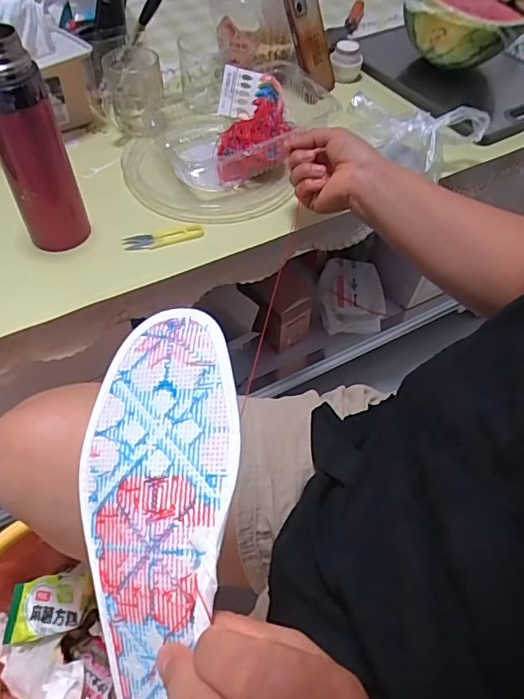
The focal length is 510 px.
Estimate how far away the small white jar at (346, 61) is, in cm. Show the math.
Edges: (346, 39), (346, 83)
Real size ≈ 7.4 cm
Apparent size = 83 − 39 = 44 px
Distance = focal length × real size / apparent size = 510 × 7.4 / 44 = 85.8 cm
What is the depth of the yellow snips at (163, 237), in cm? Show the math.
Edges: (123, 246), (204, 229)
Real size ≈ 9.7 cm
Apparent size = √((204 − 123)² + (246 − 229)²) = 83 px
Distance = focal length × real size / apparent size = 510 × 9.7 / 83 = 59.6 cm
